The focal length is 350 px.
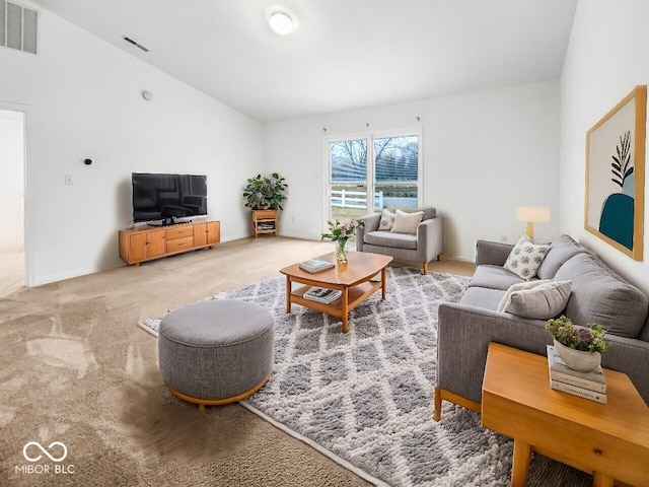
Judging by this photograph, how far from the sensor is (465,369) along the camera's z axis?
1639 mm

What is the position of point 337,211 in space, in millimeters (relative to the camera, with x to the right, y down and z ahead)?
(244, -615, 6738)

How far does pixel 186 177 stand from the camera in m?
5.62

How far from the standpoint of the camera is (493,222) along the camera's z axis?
5.00 meters

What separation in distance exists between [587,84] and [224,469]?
11.8 feet

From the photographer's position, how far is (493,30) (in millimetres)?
3600

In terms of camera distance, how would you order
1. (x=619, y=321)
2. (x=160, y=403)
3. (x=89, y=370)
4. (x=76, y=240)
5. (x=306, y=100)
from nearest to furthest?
1. (x=619, y=321)
2. (x=160, y=403)
3. (x=89, y=370)
4. (x=76, y=240)
5. (x=306, y=100)

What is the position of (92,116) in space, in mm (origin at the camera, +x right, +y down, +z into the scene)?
(-2974, -1633, 4488)

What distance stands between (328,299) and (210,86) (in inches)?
181

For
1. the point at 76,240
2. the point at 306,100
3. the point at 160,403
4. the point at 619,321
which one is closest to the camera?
the point at 619,321

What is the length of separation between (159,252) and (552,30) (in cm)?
548

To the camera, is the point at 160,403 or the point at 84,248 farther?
the point at 84,248

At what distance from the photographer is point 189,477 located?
142cm

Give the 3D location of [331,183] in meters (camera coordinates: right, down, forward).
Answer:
(0.13, -1.16, 6.73)

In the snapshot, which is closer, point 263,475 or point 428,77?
point 263,475

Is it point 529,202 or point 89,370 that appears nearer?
point 89,370

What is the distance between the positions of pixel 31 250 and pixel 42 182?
2.59 feet

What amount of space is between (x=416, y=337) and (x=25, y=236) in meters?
4.38

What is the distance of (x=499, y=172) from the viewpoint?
4.89m

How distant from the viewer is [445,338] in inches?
66.4

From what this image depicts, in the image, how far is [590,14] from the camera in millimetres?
2590

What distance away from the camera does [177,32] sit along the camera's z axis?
428cm

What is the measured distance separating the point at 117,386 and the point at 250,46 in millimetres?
4106
